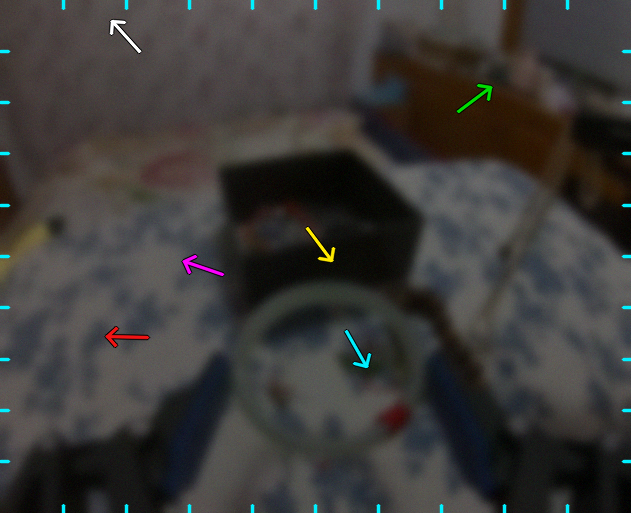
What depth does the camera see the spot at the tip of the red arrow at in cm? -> 21.3
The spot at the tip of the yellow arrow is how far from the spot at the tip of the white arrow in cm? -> 204.2
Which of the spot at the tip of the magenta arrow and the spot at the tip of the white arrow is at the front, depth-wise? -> spot at the tip of the magenta arrow
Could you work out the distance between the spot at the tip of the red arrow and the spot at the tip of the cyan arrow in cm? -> 18.4
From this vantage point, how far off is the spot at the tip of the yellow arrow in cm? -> 22.0
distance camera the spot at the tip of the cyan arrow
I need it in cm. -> 20.4
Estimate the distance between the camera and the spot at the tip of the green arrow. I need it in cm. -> 132.8
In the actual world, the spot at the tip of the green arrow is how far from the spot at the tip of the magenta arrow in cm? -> 161.7
